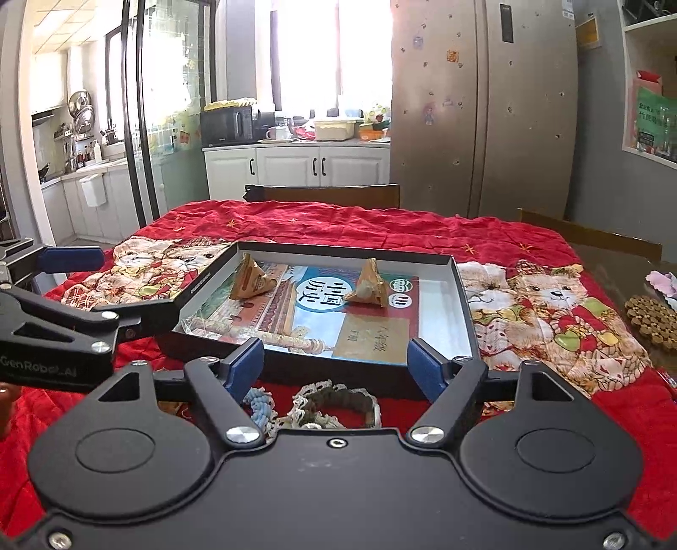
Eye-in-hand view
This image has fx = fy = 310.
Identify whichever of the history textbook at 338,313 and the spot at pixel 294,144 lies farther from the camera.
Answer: That would be the spot at pixel 294,144.
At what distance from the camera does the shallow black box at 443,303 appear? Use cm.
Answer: Somewhere near 37.4 centimeters.
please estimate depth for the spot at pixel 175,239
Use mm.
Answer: Roughly 578 millimeters from the viewpoint.
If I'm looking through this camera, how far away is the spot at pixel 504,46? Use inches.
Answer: Roughly 39.5 inches.
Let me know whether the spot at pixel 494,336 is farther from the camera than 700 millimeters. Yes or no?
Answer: No.
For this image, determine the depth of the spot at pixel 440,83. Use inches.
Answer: The depth is 46.6 inches.
